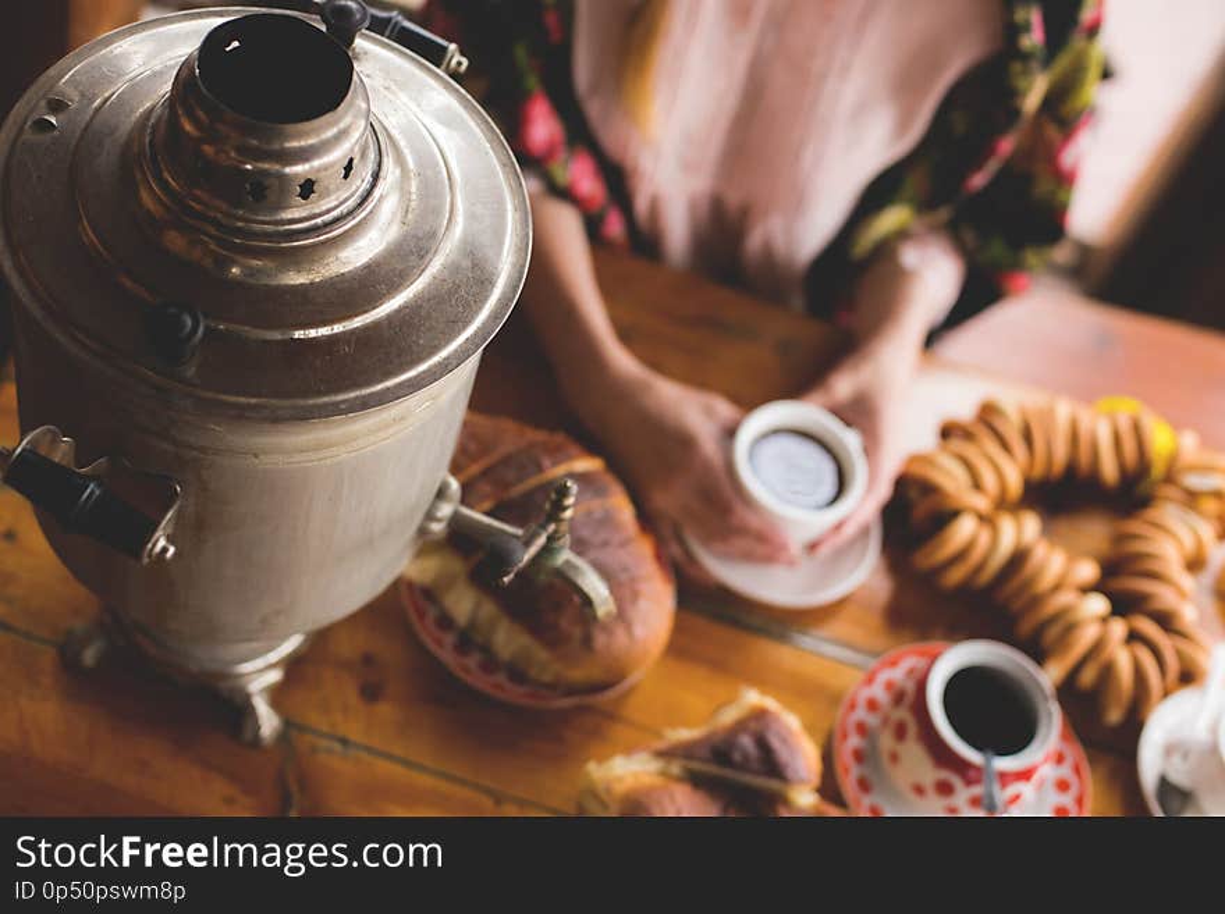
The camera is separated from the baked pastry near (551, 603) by 100 centimeters.
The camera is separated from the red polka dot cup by 98 centimeters.
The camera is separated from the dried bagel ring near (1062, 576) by 110 centimeters.
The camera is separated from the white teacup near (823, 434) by 108 centimeters.
